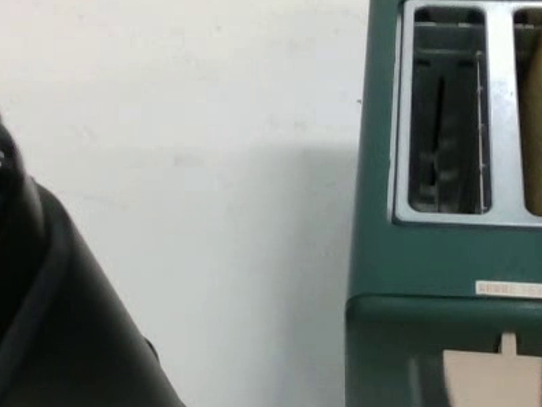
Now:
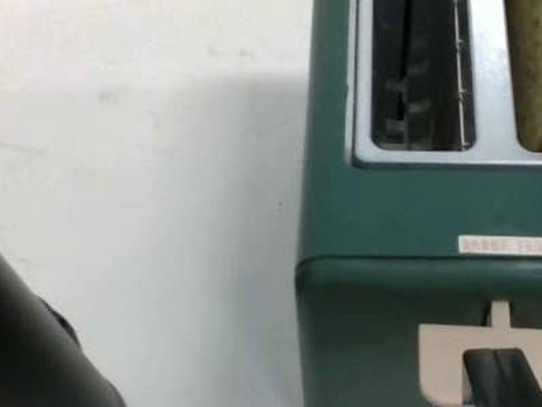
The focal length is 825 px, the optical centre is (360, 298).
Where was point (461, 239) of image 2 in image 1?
[478, 283]
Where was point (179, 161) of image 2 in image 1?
[241, 215]
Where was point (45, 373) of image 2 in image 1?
[140, 385]
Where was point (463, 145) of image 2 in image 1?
[482, 209]
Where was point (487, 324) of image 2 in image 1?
[499, 351]
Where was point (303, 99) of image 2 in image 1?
[348, 164]
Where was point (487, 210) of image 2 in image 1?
[499, 261]
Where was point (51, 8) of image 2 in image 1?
[133, 83]
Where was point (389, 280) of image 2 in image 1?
[420, 314]
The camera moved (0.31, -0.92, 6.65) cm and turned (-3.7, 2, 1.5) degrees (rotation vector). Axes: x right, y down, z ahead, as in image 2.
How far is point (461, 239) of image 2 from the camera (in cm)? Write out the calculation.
Match in image 1: (478, 283)
Lens distortion: small
With the camera's turn undone = (478, 283) rotated by (3.7, -2, -1.5) degrees = (448, 227)
Disparity in x = 448 - 461 = -13 px
Pixels from centre = 448 - 360 = 88 px
Depth = (focal length * move right - pixels from centre * move ahead) / disparity = (825 * 0.31 - 88 * 6.65) / (-13) = (255.75 - 585.2) / (-13) = -329.45 / (-13) = 25.3 cm
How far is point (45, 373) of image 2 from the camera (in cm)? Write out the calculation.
Match in image 1: (140, 385)
Lens distortion: small
With the camera's turn undone = (140, 385) rotated by (3.7, -2, -1.5) degrees = (112, 338)
Disparity in x = 112 - 45 = 67 px
Pixels from centre = 112 - 360 = -248 px
Depth = (focal length * move right - pixels from centre * move ahead) / disparity = (825 * 0.31 - (-248) * 6.65) / 67 = (255.75 - (-1649.2)) / 67 = 1904.95 / 67 = 28.4 cm
